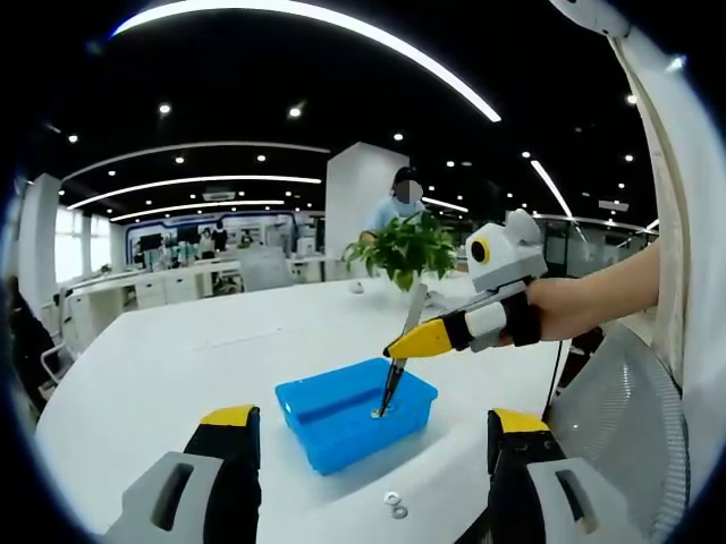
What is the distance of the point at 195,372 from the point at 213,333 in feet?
0.691

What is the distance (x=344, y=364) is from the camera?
1.433 ft

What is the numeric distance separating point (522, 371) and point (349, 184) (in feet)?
11.490

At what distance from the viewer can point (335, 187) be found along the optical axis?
141.41 inches

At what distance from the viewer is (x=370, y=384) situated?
1.114ft

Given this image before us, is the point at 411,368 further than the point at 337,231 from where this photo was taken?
No

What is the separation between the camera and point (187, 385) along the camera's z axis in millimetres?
299

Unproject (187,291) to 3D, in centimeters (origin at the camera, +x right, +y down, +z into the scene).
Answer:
(-200.4, -4.3, 195.1)

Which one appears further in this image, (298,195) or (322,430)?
(298,195)

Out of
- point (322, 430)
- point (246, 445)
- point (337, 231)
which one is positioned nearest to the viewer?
point (246, 445)

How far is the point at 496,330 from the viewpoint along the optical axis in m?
0.177

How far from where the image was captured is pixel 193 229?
13.236ft

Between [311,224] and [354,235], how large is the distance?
214.4 cm

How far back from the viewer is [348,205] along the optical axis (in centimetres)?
335.0

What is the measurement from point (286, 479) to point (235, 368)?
275 millimetres

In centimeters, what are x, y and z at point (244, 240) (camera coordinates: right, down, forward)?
(-291.3, -121.0, 458.2)

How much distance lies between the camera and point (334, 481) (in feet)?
0.609

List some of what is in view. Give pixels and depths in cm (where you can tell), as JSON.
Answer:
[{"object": "small washer", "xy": [376, 411]}, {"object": "tweezers", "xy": [395, 374], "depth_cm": 18.8}, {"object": "potted plant", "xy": [407, 248], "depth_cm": 74.4}, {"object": "container", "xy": [342, 421], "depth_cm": 27.7}]
